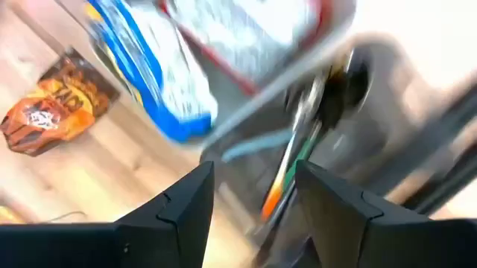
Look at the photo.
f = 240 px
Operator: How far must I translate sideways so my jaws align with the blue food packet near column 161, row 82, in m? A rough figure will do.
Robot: left: 0.06 m
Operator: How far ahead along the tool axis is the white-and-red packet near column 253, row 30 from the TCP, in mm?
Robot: 143 mm
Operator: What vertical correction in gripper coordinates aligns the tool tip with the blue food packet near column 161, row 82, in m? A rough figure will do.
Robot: up: 0.03 m
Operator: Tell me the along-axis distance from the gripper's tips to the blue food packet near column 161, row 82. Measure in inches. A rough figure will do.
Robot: 3 in
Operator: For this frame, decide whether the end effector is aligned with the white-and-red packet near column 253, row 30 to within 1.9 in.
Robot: no
